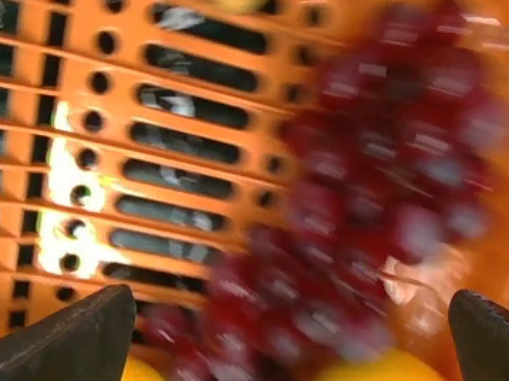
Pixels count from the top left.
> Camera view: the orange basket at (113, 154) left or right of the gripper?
Left
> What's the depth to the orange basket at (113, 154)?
0.225 m
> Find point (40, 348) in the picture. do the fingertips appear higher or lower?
Higher
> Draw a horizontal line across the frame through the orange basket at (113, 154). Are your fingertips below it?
Yes
